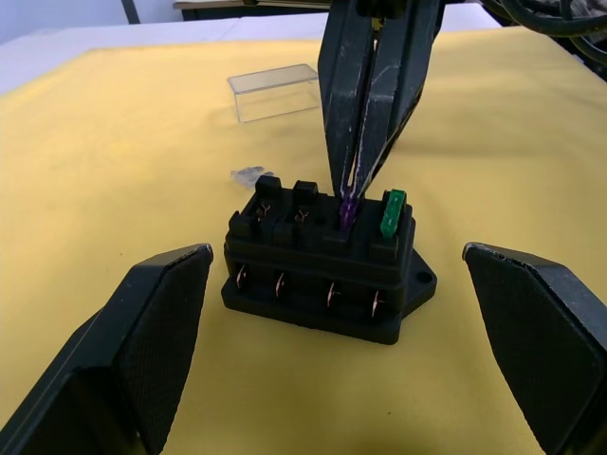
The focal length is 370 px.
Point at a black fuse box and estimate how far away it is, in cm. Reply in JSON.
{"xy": [304, 272], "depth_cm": 12.0}
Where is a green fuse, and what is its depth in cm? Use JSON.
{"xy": [389, 227], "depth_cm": 11.2}
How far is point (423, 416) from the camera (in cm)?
10.4
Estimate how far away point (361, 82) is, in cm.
10.5
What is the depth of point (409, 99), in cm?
10.1
